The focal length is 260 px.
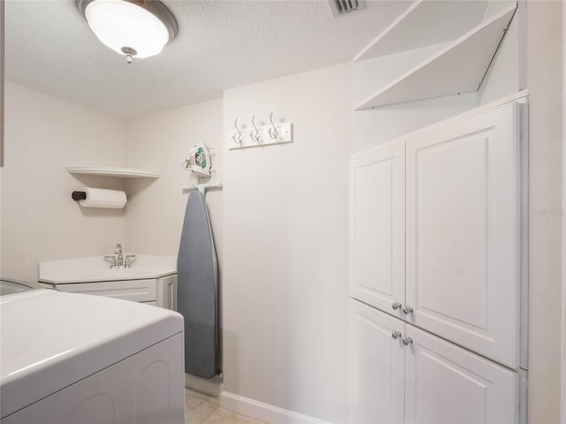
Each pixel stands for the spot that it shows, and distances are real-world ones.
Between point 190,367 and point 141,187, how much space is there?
5.28 feet

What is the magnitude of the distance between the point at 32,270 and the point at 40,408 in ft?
6.56

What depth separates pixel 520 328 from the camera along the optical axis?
0.74 meters

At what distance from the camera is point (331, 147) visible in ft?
5.35

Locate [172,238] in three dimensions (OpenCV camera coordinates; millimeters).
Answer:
(-980, 238, 2293)

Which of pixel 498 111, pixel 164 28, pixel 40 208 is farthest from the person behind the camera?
pixel 40 208

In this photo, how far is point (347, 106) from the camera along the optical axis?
62.6 inches

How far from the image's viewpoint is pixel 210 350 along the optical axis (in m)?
1.93

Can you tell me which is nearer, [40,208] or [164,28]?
[164,28]

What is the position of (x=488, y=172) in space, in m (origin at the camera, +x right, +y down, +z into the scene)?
(0.64, -0.12, 0.81)

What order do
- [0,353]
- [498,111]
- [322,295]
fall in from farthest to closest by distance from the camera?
[322,295] → [498,111] → [0,353]

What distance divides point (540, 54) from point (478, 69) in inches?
17.4

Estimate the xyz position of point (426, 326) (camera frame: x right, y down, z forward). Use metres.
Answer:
(0.55, 0.44, 1.00)

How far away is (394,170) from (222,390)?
6.49ft

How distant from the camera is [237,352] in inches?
73.5

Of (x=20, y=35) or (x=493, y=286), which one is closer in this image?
(x=493, y=286)

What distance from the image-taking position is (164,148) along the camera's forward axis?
2352 millimetres

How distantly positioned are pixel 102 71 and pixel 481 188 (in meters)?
2.18

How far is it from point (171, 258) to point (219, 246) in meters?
0.55

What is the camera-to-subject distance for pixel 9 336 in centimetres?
56

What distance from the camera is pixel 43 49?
147 cm

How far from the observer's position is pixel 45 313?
697 millimetres

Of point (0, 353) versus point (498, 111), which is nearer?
point (0, 353)
